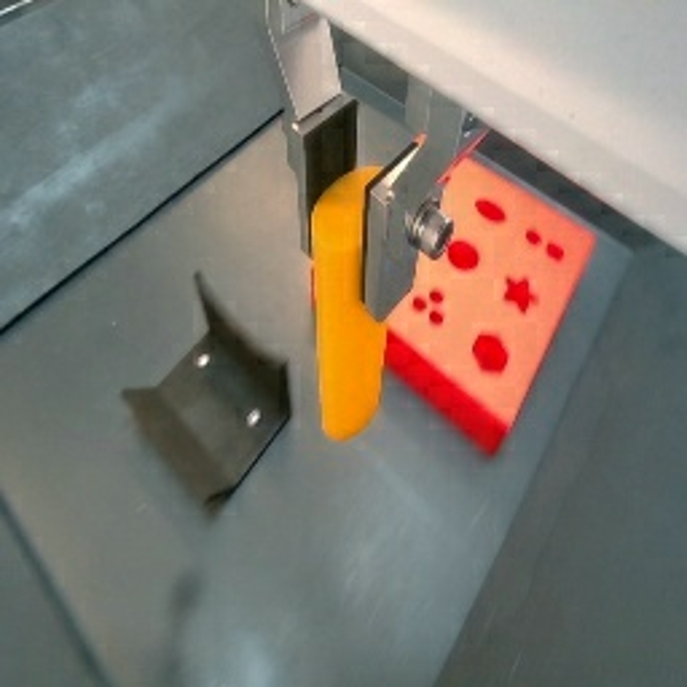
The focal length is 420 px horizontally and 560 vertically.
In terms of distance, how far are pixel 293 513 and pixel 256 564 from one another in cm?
4.6

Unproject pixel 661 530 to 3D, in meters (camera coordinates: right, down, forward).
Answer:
(0.229, 0.099, 0.292)

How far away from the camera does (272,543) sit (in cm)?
37.0

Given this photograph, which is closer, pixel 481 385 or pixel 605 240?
pixel 481 385

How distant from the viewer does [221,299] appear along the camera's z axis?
48.7cm

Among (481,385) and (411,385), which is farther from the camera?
(411,385)

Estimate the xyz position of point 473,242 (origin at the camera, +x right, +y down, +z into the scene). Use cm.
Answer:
(15.3, -8.4, 46.4)

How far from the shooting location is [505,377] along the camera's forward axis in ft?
1.280

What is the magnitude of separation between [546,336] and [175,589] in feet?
1.258

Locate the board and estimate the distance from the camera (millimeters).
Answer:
(492, 291), 435 millimeters

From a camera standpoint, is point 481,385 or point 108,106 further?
point 108,106

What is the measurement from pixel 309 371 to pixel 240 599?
7.01 inches

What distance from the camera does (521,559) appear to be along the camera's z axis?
34.7 centimetres

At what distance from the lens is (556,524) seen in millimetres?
348

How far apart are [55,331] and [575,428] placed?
0.553 meters

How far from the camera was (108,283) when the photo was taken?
494mm

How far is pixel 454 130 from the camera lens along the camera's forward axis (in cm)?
9.3

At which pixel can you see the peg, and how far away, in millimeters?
(347, 301), 149 millimeters

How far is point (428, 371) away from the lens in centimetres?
40.7
